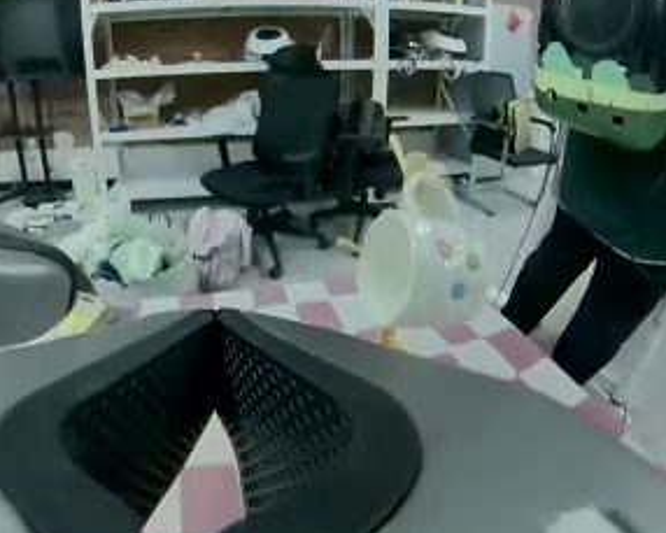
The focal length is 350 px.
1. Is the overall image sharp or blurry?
Blurry.
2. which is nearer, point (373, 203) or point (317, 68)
point (317, 68)
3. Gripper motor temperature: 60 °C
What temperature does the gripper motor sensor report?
The gripper motor sensor reports a temperature of 60 °C.
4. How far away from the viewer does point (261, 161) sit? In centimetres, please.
187
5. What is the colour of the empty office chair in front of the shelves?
The office chair is black.
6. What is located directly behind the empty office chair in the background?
A white shelving unit is located behind the office chair.
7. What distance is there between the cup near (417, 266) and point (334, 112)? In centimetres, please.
188
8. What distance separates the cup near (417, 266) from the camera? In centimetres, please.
29
